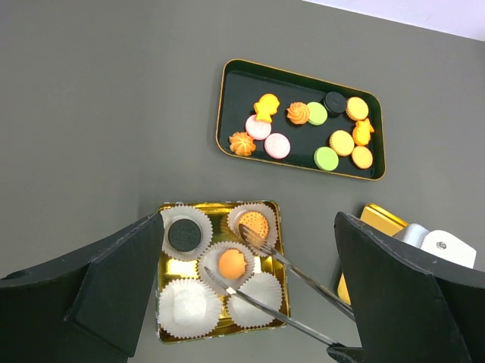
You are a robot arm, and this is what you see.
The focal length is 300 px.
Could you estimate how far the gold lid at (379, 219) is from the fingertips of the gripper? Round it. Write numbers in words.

forty-five centimetres

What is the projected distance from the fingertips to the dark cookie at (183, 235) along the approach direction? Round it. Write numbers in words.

twelve centimetres

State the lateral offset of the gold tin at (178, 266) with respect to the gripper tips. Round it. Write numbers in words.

left: nine centimetres

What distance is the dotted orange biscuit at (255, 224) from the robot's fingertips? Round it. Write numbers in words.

thirty centimetres

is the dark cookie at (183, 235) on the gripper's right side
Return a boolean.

false

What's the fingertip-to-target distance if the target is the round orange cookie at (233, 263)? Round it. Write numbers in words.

twenty-eight centimetres

